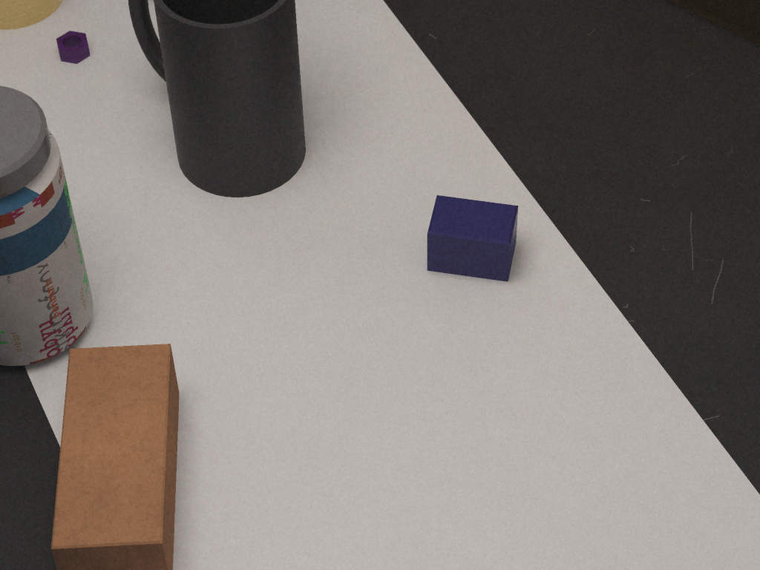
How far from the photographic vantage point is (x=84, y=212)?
0.845m

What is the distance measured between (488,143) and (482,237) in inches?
3.77

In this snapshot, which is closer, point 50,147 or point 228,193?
point 50,147

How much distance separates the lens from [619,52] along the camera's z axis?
0.916m

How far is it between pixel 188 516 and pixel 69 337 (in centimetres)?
10.9

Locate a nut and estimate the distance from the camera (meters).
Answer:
(73, 47), 0.926 meters

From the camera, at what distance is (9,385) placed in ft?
2.543

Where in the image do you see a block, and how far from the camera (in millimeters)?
(472, 238), 792 millimeters

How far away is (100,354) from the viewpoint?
73.8cm

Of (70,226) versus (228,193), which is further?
(228,193)

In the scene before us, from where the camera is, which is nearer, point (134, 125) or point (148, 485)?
point (148, 485)

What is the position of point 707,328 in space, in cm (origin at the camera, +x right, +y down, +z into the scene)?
(15.2, 2.0, 78.9)

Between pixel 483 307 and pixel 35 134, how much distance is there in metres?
0.225

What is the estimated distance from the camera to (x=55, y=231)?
2.401 feet

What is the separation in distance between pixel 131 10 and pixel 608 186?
0.254 metres

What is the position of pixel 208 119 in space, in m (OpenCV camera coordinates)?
(-0.081, -0.079, 0.812)

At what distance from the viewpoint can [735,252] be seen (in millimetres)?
820

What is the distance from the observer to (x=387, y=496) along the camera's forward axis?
0.731 metres

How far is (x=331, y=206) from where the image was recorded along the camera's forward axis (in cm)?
84.5
